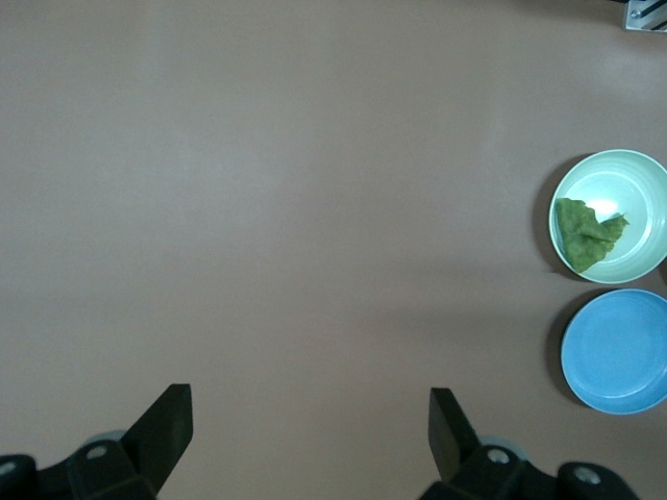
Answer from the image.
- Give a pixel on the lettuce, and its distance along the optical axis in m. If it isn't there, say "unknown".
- column 582, row 233, 0.605 meters
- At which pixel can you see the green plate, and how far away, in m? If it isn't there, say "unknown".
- column 638, row 175, 0.607 meters
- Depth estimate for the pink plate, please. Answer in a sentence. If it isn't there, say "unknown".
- unknown
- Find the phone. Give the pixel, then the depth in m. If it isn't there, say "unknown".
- unknown
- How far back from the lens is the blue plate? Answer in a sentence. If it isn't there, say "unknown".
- Judging by eye, the blue plate is 0.635 meters from the camera.
